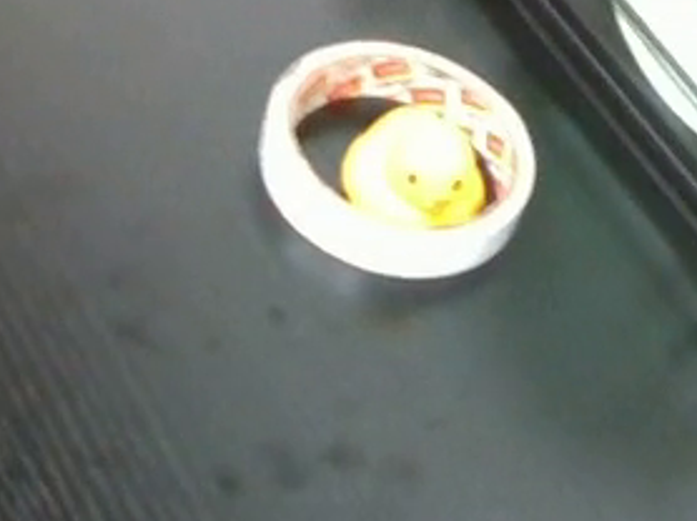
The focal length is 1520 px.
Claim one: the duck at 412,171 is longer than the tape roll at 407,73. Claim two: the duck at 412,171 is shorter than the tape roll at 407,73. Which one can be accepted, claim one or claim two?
claim two
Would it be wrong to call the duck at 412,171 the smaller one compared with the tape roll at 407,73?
no
